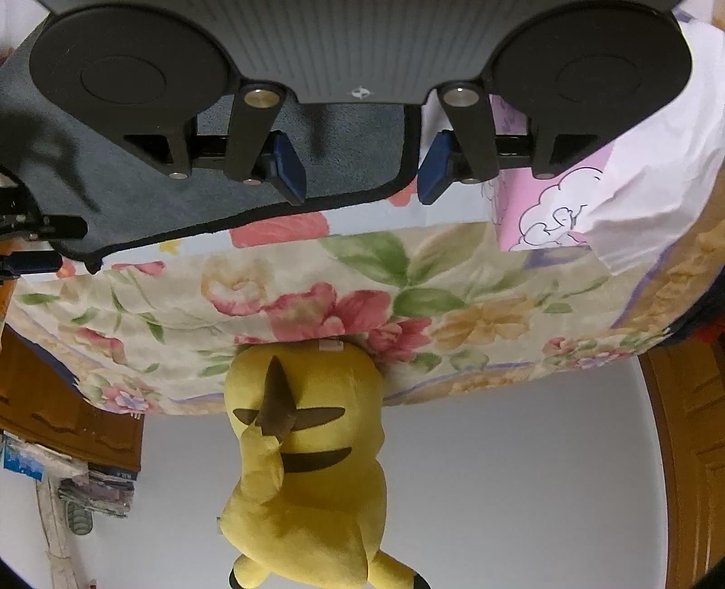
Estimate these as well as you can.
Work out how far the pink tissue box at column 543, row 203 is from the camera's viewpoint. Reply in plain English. Roughly 146 millimetres.
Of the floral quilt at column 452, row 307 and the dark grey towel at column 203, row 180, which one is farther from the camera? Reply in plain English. The floral quilt, by depth.
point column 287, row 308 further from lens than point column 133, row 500 no
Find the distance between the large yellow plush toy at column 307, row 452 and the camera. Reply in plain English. I'd say 375 millimetres.
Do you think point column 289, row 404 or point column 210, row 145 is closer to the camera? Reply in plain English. Closer: point column 210, row 145
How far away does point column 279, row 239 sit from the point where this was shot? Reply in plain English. About 248 millimetres from the camera.
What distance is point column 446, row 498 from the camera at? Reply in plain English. That's 1090 millimetres.
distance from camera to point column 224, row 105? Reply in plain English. Approximately 144 millimetres.
